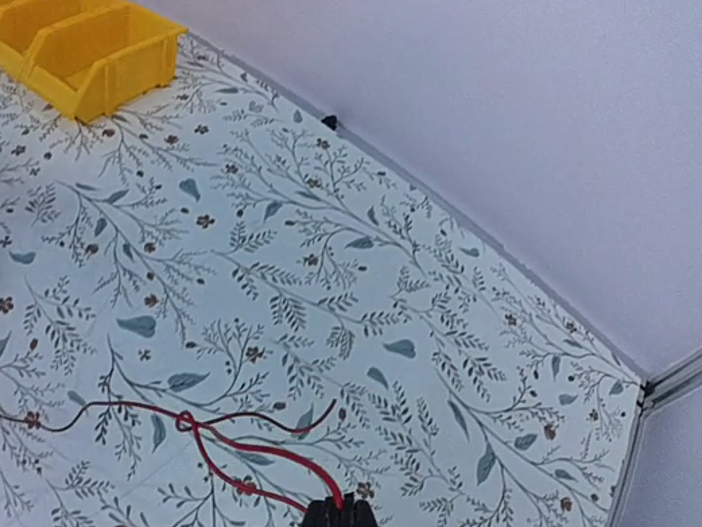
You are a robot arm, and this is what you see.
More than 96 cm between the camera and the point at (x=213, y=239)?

no

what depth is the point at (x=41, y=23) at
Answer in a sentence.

The photo places the point at (x=41, y=23) at a depth of 48.9 cm.

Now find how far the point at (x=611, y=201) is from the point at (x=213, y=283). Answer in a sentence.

distance from the point at (x=213, y=283) to the point at (x=611, y=201) is roughly 41.7 cm

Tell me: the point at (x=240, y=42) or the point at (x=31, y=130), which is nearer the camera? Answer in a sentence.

From the camera's viewpoint, the closer of the point at (x=240, y=42) and the point at (x=31, y=130) is the point at (x=31, y=130).

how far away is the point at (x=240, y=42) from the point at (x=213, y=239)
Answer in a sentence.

The vector from the point at (x=213, y=239) to the point at (x=240, y=42) has a length of 37.7 cm.

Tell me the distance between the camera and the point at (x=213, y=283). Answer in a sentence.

The photo places the point at (x=213, y=283) at a depth of 38.3 cm.

